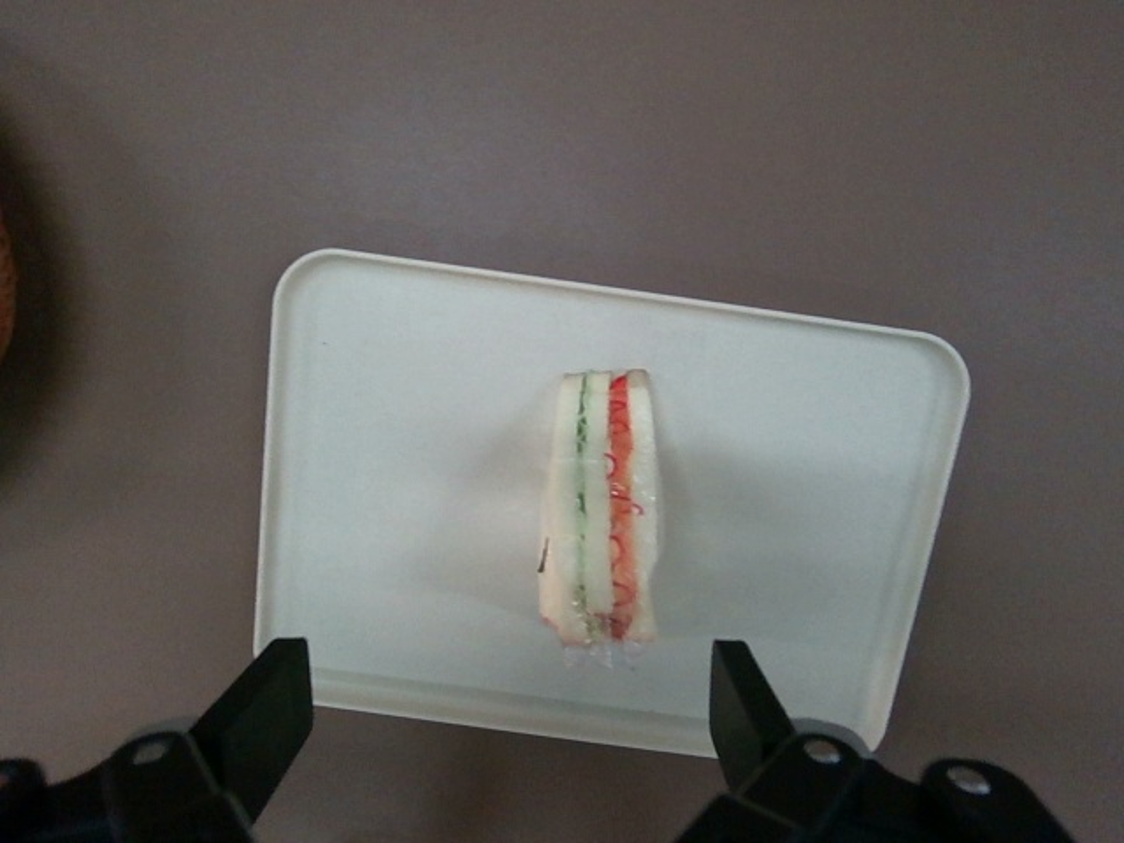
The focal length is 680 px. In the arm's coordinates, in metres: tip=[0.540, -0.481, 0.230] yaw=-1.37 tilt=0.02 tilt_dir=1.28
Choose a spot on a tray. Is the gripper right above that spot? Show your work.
Tray: pixel (404, 457)
Where the gripper would land: (548, 477)
Error right in the image ≈ -0.083 m
Error up in the image ≈ 0.003 m
Image right, in the arm's axes = (cos(yaw), sin(yaw)) = (cos(-1.37), sin(-1.37)) = (0.199, -0.980)
Image up, in the arm's axes = (-sin(yaw), cos(yaw)) = (0.980, 0.199)
Move = error right × image right + error up × image up = -0.083 × (0.199, -0.980) + 0.003 × (0.980, 0.199) = (-0.014, 0.082) m
Target = tip + move = (0.540, -0.481) + (-0.014, 0.082) = (0.526, -0.399) m
Length of the move = √((-0.014)² + 0.082²) = 0.083 m
Lined up (within 0.02 m)? 0.083 ≥ 0.02, so no
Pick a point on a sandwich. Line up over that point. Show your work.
Sandwich: pixel (601, 518)
Where the gripper would land: (548, 477)
Error right in the image ≈ 0.026 m
Error up in the image ≈ -0.019 m
Image right, in the arm's axes = (cos(yaw), sin(yaw)) = (cos(-1.37), sin(-1.37)) = (0.199, -0.980)
Image up, in the arm's axes = (-sin(yaw), cos(yaw)) = (0.980, 0.199)
Move = error right × image right + error up × image up = 0.026 × (0.199, -0.980) + (-0.019) × (0.980, 0.199) = (-0.013, -0.029) m
Target = tip + move = (0.540, -0.481) + (-0.013, -0.029) = (0.527, -0.510) m
Length of the move = √((-0.013)² + (-0.029)²) = 0.032 m
Lined up already (within 0.02 m)? 0.032 ≥ 0.02, so no
